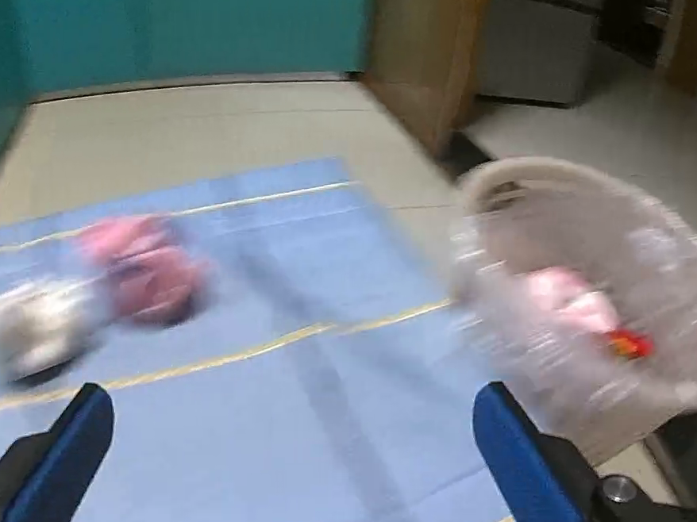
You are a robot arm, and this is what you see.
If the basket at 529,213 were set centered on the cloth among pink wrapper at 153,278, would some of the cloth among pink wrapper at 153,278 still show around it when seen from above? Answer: No.
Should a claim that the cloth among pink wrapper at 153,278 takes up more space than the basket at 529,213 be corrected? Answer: Yes.
